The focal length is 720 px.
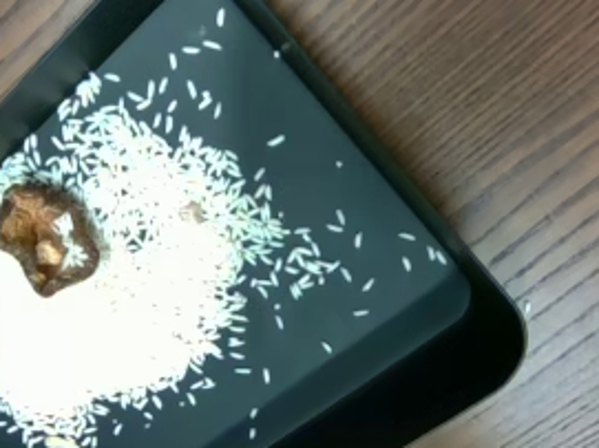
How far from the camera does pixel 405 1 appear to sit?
0.258m

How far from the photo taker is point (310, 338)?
29.5 centimetres

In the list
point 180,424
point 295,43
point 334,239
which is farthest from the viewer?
point 180,424

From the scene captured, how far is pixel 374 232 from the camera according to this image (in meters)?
0.280

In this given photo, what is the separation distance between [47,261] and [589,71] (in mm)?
204

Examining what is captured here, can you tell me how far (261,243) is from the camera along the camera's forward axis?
281 mm

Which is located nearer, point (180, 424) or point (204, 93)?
point (204, 93)

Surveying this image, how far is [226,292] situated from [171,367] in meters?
0.043

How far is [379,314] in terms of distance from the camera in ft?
0.955

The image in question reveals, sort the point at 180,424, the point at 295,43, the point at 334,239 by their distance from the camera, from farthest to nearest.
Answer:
the point at 180,424 → the point at 334,239 → the point at 295,43

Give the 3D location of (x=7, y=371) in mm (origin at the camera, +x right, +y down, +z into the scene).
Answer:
(-129, 65, 301)

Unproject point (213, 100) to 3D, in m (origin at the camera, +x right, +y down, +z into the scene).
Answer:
(-0.032, -0.045, 0.264)

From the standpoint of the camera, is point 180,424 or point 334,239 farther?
point 180,424

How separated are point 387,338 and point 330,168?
0.075 m

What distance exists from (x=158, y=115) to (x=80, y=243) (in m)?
0.056

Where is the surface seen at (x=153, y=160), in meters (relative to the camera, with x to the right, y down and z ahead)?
(-0.056, -0.024, 0.271)

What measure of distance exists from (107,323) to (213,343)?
0.045 m

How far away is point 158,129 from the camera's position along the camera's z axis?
26.7 cm

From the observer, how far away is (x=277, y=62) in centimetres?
26.0

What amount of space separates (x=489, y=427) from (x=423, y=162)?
0.120 meters

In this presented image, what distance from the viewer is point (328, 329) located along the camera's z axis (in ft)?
0.963

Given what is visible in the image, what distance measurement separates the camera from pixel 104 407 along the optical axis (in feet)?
1.004

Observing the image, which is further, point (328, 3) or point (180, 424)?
point (180, 424)
